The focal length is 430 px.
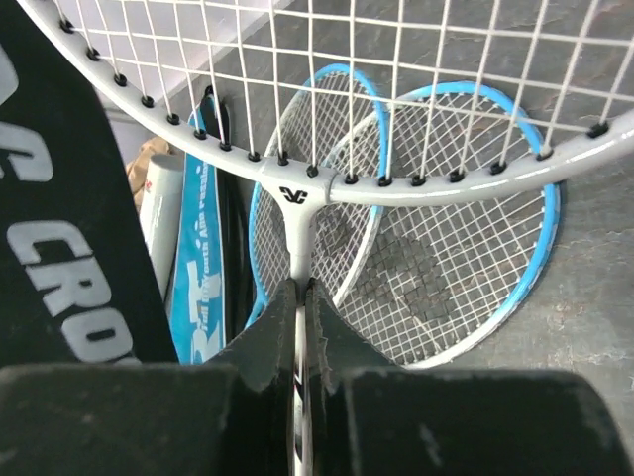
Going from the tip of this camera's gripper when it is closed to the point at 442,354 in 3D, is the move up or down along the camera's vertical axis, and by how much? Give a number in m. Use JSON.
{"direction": "down", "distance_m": 0.061}

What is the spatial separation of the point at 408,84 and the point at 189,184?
1.225 feet

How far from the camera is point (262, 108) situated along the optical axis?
1.629ft

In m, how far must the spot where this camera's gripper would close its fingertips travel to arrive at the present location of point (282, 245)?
0.297

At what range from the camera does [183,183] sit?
2.115ft

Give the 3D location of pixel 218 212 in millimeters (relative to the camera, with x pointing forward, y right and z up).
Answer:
(524, -121, 31)

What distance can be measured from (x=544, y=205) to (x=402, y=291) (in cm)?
11.6

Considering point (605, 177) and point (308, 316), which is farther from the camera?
point (605, 177)

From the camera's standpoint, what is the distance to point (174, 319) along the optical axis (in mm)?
620

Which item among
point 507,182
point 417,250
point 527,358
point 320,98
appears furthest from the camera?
point 320,98

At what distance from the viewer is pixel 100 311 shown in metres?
0.371

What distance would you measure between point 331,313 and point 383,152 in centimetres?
23.6

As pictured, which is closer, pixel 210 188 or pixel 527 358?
pixel 527 358

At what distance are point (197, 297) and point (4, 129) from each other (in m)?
0.306

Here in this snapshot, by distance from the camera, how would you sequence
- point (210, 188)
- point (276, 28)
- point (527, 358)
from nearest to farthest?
1. point (527, 358)
2. point (276, 28)
3. point (210, 188)

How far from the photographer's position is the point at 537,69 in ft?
0.811

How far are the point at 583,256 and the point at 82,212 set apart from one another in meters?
0.371

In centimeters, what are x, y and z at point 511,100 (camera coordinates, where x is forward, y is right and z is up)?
(25.4, 11.4, 8.1)

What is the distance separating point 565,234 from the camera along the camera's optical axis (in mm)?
233

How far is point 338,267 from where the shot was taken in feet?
1.222

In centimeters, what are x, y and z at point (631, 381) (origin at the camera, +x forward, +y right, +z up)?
(20.7, 15.1, -6.9)

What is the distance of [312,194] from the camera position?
0.122 m

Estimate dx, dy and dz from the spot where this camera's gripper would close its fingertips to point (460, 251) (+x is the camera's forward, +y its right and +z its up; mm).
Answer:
(131, 98, 9)

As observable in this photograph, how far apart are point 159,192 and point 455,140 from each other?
1.577ft

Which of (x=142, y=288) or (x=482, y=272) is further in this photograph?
(x=142, y=288)

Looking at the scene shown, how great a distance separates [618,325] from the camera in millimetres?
212

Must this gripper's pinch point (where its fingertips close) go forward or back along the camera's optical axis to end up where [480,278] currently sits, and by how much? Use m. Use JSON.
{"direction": "forward", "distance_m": 0.119}
